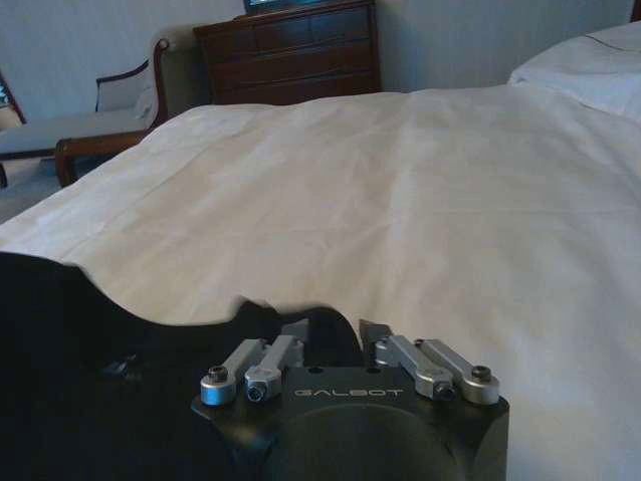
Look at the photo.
ok so the spot at (367, 235) and the spot at (602, 157), which one is further away from the camera in this shot
Return JSON. Answer: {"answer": "spot at (602, 157)"}
Tell me which of the spot at (567, 348) and the spot at (223, 44) sits nearer to the lens. Return JSON. Answer: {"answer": "spot at (567, 348)"}
What depth does the camera see the spot at (96, 124) at? Use cm. Return JSON. Answer: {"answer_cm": 284.8}
Which lies at a shorter distance from the camera: the spot at (443, 148) or the spot at (41, 123)? Return JSON. Answer: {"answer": "spot at (443, 148)"}
